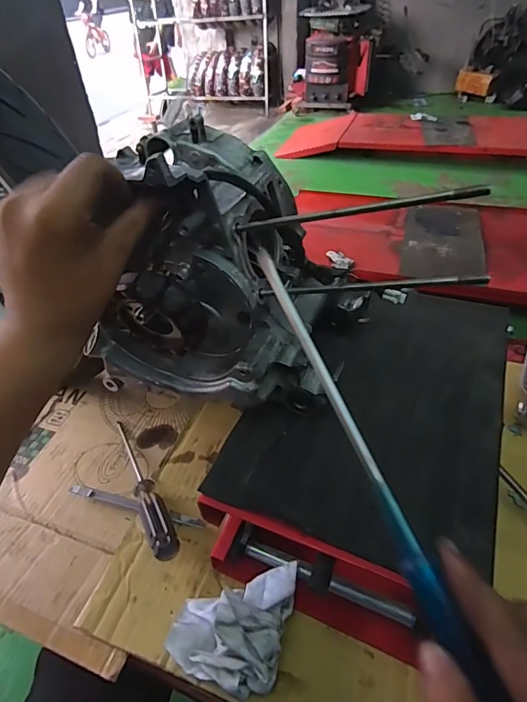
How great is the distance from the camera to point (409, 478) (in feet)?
1.220

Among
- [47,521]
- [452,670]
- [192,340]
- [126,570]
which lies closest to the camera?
[452,670]

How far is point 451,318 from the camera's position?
520 millimetres

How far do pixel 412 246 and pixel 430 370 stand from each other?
164.2 centimetres

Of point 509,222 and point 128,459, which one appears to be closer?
point 128,459

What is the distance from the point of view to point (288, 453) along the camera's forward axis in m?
0.395

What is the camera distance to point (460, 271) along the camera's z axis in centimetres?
176.8

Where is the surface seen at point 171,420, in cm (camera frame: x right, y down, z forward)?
(-13.5, 10.1, 62.7)

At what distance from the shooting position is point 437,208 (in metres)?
2.171

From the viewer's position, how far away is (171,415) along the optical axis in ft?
2.082

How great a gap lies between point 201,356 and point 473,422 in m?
0.264

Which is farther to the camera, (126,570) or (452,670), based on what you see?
(126,570)

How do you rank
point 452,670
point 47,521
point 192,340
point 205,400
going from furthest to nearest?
point 205,400 > point 47,521 > point 192,340 > point 452,670

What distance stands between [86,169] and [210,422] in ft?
1.393

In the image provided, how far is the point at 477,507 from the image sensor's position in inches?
13.95

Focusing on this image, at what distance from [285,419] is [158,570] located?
8.68 inches

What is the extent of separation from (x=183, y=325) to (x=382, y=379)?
0.230 metres

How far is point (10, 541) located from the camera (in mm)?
500

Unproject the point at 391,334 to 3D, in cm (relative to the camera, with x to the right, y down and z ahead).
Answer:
(14.7, -2.0, 51.3)

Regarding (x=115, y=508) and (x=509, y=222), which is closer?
(x=115, y=508)

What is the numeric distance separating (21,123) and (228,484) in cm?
39.2

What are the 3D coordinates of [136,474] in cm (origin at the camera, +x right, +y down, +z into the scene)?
(-16.6, 15.9, 55.6)

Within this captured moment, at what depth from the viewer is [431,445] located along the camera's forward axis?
0.401 meters
